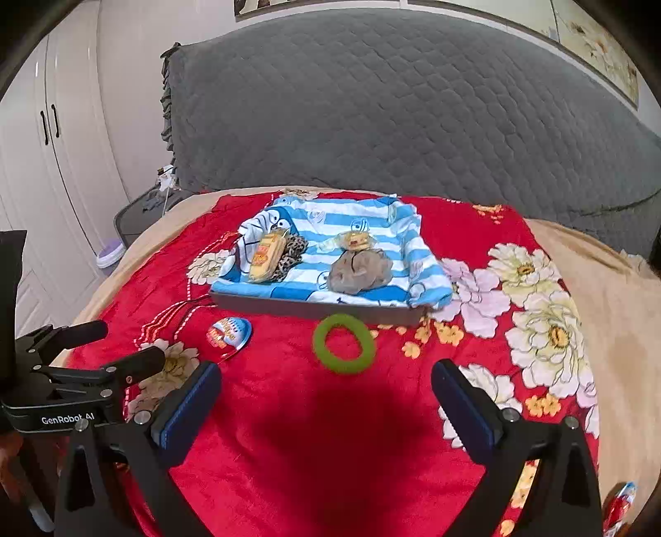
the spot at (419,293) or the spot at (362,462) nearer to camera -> the spot at (362,462)
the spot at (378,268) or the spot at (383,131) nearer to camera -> the spot at (378,268)
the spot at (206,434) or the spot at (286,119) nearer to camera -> the spot at (206,434)
